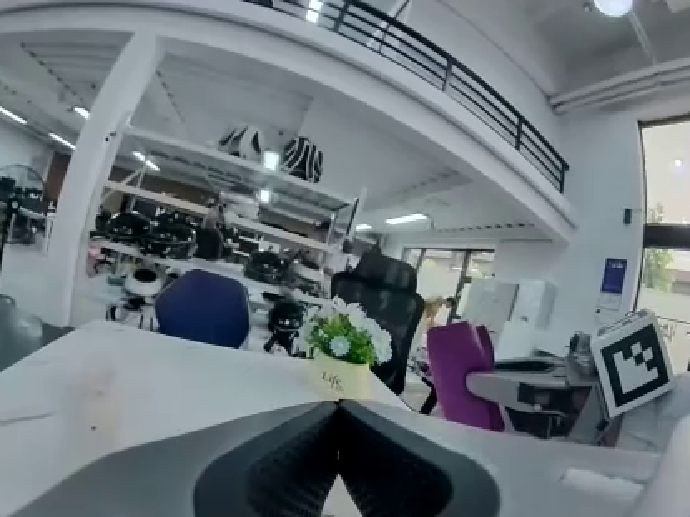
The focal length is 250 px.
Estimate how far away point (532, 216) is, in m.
2.600
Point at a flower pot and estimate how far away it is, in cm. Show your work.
Pixel: (338, 378)
Endpoints: (310, 374), (369, 374)
Apparent span = 369 − 310 = 59 px
Physical span ≈ 12.0 cm
Distance = focal length × physical span / apparent span = 250 × 12.0 / 59 = 50.8 cm
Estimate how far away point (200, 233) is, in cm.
197.1
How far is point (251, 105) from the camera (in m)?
2.607
